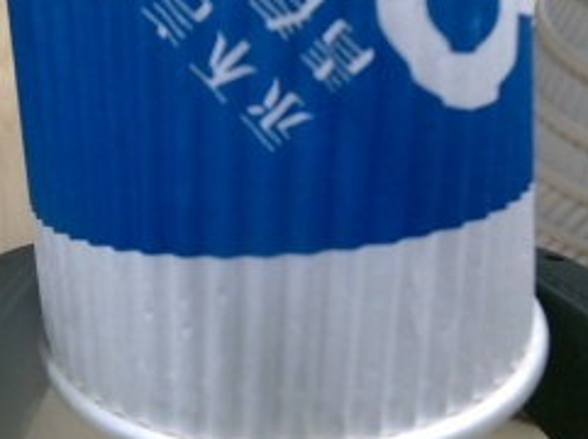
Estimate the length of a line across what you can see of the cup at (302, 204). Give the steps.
Physical size ≈ 5.8 cm
Opposite edges: (34, 216), (531, 194)
Apparent size = sqrt((531 - 34)^2 + (216 - 194)^2) = 497 px
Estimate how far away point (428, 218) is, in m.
0.053
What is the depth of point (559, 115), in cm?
13.2
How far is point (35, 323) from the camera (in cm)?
8.0
